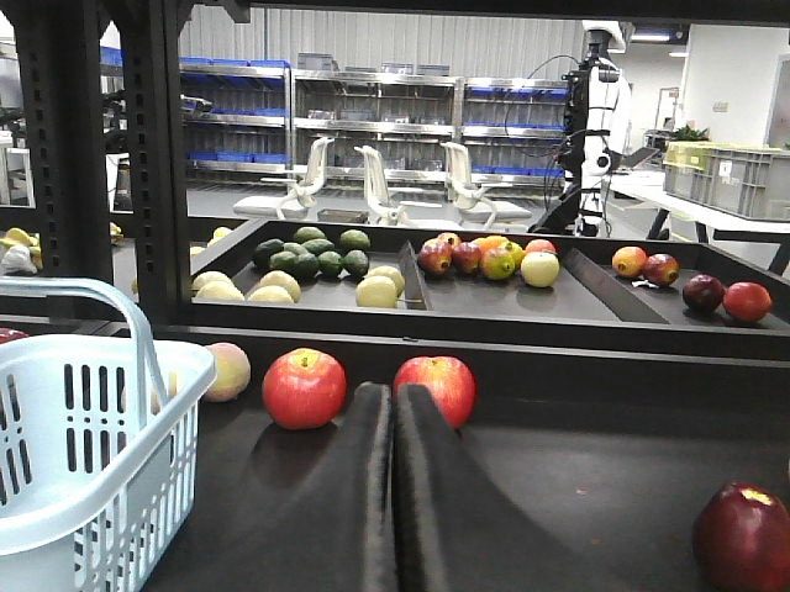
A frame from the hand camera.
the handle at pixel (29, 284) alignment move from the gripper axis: left by 0.231 m, down by 0.076 m
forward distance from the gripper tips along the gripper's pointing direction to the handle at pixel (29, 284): 0.273 m
